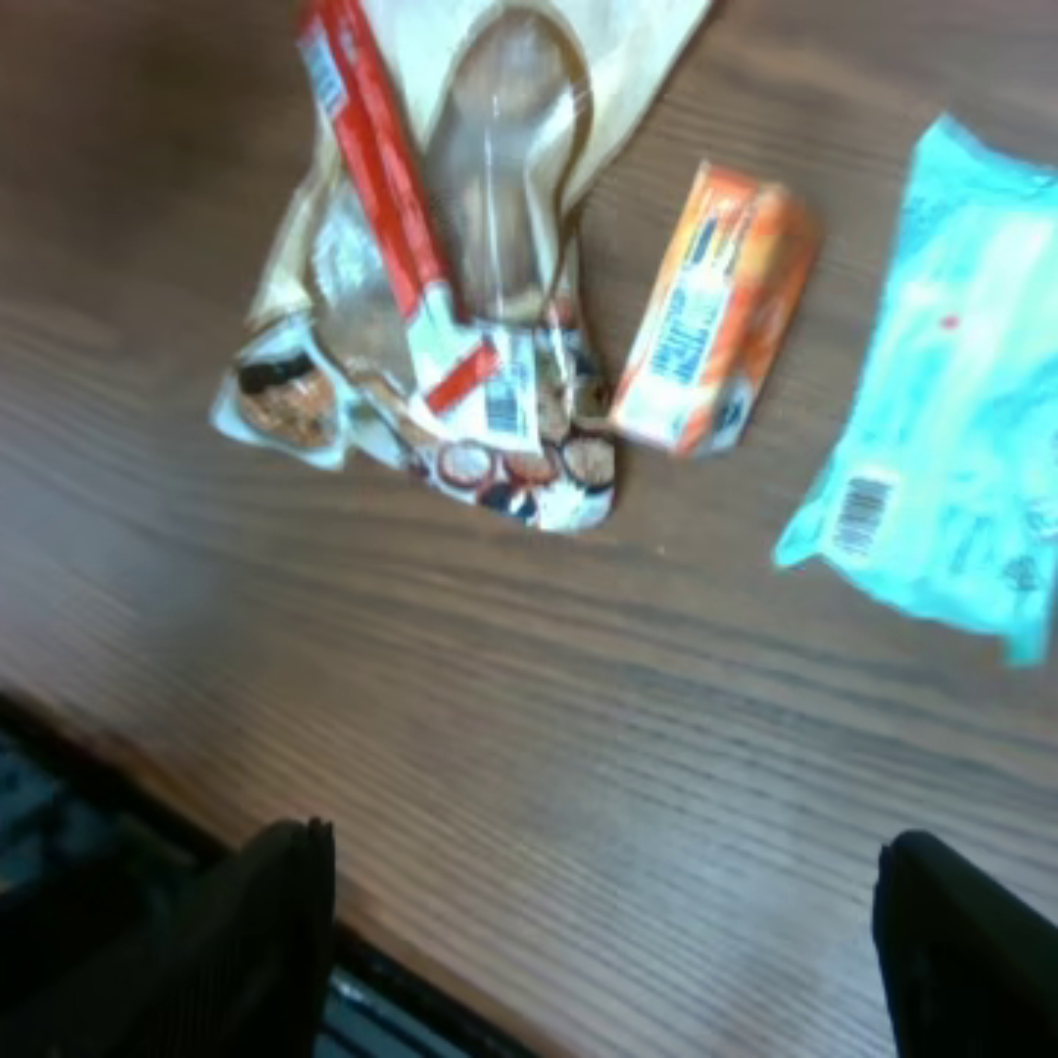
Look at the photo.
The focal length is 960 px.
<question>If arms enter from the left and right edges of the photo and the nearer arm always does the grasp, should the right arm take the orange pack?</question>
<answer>Yes.</answer>
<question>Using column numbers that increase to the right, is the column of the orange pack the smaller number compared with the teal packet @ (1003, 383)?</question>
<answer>Yes.</answer>
